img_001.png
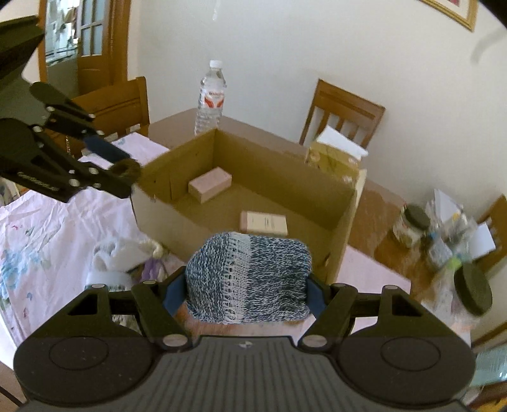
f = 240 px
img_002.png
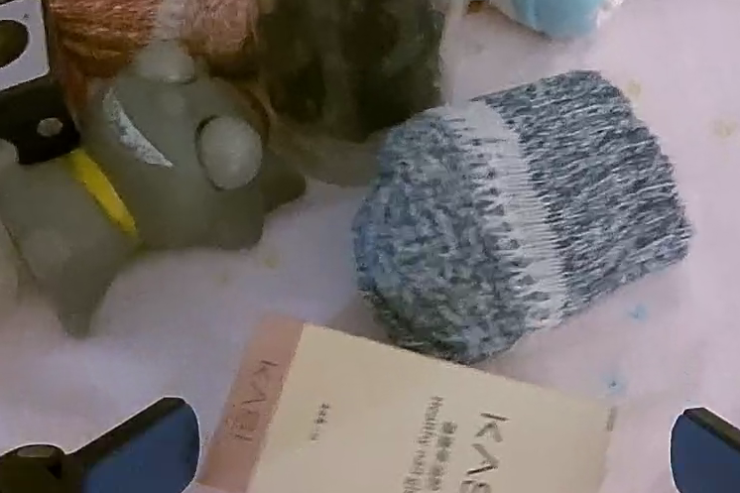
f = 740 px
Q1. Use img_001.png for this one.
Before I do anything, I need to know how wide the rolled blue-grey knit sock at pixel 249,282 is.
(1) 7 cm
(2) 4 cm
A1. 1

